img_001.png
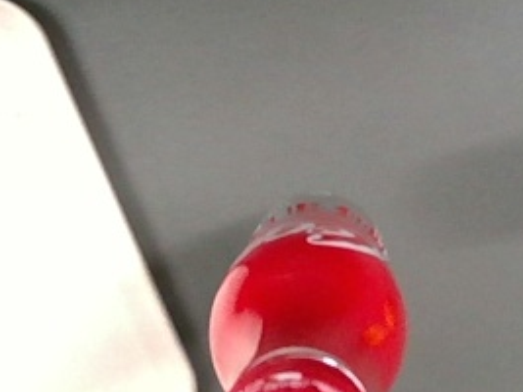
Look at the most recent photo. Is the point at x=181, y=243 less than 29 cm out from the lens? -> No
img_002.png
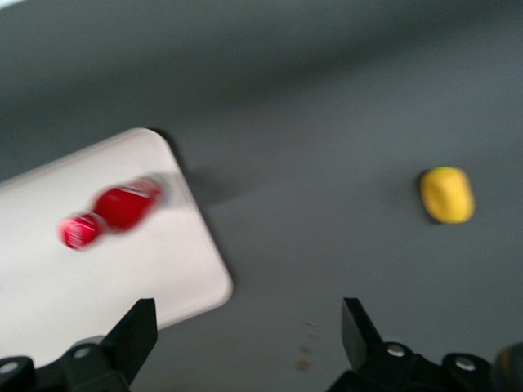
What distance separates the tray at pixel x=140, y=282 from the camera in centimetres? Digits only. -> 44.5
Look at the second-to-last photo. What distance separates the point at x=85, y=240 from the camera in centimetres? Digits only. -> 43.0
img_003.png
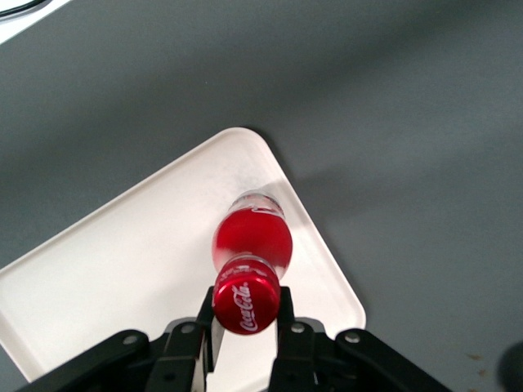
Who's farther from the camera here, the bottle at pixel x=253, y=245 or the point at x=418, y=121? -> point at x=418, y=121
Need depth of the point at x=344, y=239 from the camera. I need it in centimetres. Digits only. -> 33.2
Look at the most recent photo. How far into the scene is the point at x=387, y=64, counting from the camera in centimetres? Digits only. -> 30.7
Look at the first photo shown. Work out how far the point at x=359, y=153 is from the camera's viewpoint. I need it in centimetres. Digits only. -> 41.0
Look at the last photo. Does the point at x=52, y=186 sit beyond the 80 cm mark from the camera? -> No
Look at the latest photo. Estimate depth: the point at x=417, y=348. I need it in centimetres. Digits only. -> 34.8
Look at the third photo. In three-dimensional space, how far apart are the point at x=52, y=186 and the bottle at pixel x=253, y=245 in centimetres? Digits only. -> 27.1
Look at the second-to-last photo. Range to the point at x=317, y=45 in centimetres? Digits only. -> 39.9
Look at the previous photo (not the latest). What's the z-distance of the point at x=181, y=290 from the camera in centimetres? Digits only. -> 45.0
